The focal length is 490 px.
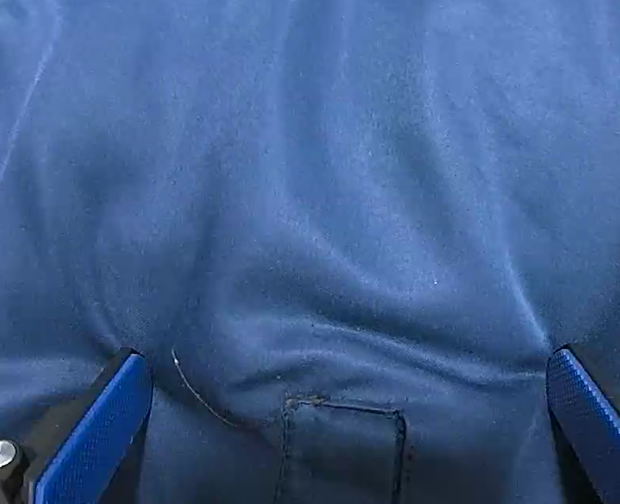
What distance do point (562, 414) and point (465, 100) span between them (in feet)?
0.259

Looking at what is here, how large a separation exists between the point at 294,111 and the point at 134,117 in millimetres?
46

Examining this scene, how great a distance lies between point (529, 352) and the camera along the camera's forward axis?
0.100m

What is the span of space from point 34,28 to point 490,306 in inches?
6.84

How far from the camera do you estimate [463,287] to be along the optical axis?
0.103 metres

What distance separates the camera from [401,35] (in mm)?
120

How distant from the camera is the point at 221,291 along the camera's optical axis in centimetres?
11.2

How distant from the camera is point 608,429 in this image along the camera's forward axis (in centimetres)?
7.5

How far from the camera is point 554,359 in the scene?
0.319ft

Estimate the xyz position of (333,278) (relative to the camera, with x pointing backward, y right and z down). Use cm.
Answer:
(-10.8, 0.5, 0.6)

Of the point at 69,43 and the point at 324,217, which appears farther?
the point at 69,43

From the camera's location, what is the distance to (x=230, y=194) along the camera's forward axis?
11.6 centimetres

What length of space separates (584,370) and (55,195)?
140 millimetres

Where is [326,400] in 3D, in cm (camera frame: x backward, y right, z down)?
(-10.4, 0.3, 3.3)

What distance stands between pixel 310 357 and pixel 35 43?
0.141 meters

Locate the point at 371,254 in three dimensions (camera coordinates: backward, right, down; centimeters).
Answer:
(-10.8, 1.4, 0.1)

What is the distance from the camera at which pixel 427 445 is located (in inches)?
3.90

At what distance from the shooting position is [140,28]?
0.135m

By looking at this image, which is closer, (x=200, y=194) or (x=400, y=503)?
(x=400, y=503)
